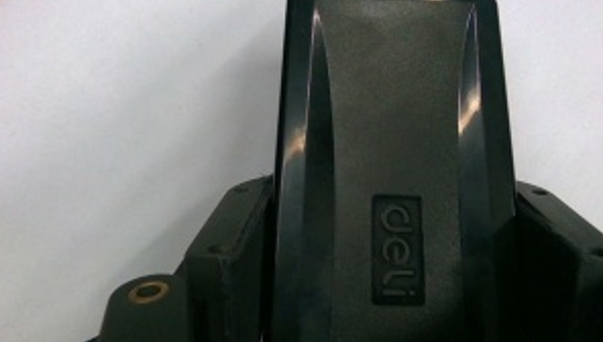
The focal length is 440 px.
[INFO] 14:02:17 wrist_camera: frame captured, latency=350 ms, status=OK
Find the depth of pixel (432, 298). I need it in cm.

Along the camera's viewing axis, pixel (432, 298) is 7.3 cm out.

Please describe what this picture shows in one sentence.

The picture shows a black object marked "deli" positioned between two dark gripper jaws above a plain, pale surface.

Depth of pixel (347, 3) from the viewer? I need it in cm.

Pixel (347, 3) sits 9.2 cm from the camera.

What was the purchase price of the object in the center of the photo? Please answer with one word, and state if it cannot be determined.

Indeterminable

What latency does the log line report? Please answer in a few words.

350 ms

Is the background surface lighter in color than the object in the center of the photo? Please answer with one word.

Yes

